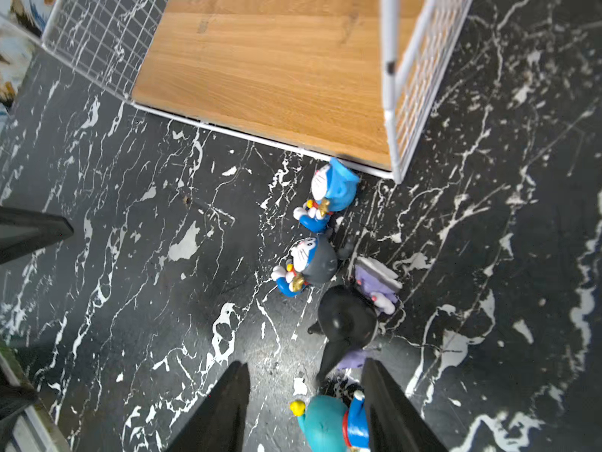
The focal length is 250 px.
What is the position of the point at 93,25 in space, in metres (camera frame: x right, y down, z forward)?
(-0.291, -0.263, 0.364)

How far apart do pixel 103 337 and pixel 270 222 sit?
210mm

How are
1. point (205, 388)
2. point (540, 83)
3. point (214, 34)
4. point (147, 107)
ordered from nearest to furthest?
point (540, 83)
point (205, 388)
point (214, 34)
point (147, 107)

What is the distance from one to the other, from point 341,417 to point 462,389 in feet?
0.223

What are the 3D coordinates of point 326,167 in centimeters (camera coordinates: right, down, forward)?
(1.6, -3.5, 16.1)

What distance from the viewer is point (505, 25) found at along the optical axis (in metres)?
0.157

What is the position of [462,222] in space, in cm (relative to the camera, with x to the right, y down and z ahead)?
(9.7, -0.2, 14.9)

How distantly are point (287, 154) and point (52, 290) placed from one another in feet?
1.059

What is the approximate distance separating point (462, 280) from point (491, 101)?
0.339 feet

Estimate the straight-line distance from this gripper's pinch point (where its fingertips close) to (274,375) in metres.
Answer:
0.099

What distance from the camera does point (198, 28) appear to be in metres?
0.253

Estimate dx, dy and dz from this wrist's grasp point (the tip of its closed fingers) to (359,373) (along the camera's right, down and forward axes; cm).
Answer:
(3.4, 3.5, 6.2)

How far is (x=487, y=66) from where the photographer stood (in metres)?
0.157

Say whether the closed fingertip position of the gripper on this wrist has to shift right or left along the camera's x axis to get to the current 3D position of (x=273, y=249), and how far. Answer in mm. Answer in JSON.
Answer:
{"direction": "left", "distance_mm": 24}

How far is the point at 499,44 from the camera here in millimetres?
156

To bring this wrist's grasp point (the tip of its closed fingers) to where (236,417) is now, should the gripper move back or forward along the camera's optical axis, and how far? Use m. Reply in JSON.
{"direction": "back", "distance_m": 0.023}

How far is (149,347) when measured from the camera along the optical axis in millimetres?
229

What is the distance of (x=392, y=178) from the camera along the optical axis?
166 millimetres

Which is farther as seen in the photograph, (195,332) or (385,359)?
(195,332)

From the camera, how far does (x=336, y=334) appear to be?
0.131 meters

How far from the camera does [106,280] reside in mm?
267

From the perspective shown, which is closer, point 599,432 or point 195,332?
point 599,432

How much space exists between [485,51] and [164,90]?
0.894ft

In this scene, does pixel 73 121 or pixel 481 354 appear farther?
pixel 73 121

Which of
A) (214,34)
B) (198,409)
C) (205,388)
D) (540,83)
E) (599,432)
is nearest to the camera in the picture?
(198,409)

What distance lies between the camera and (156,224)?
25.1cm

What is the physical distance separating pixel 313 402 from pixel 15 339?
39.9 centimetres
